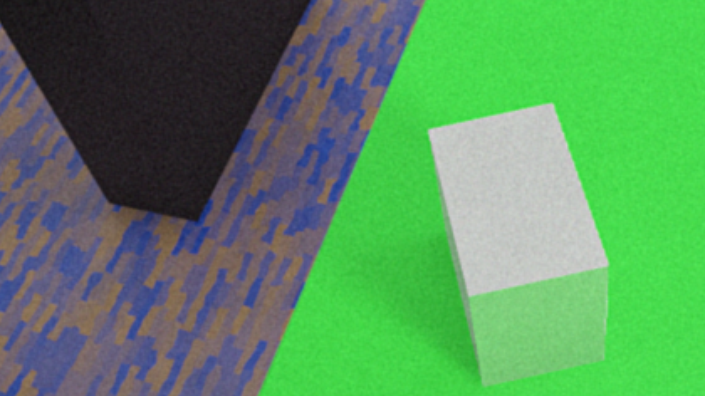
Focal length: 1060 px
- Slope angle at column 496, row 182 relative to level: 0°
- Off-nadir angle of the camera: 37°
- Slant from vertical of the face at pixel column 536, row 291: 1°
